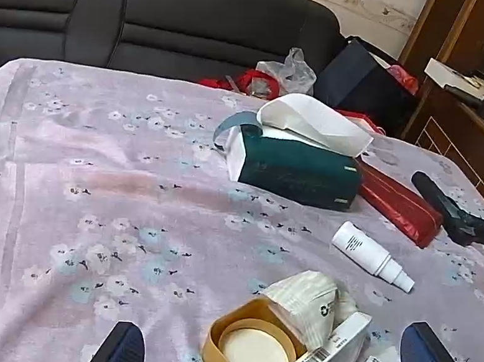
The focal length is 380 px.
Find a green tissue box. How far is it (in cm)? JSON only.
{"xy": [301, 168], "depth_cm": 41.6}
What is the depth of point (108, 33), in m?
1.140
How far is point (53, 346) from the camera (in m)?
0.218
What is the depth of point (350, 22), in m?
1.509
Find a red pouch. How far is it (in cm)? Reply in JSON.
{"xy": [400, 202], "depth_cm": 50.3}
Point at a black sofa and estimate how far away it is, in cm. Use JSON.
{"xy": [27, 10], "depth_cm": 101.9}
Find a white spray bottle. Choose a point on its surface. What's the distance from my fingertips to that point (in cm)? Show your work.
Where the fingertips would meet: pixel (272, 323), depth ≈ 13.1 cm
White spray bottle: pixel (369, 255), depth ≈ 38.5 cm
Ahead = object depth - fingertip depth = 38.5 - 13.1 = 25.4 cm
Right of the fingertips ≈ 10.0 cm
Down from the fingertips ≈ -0.2 cm
Total distance = √(ahead² + right² + down²) = √(25.4² + 10.0² + (-0.2)²) = 27.3 cm
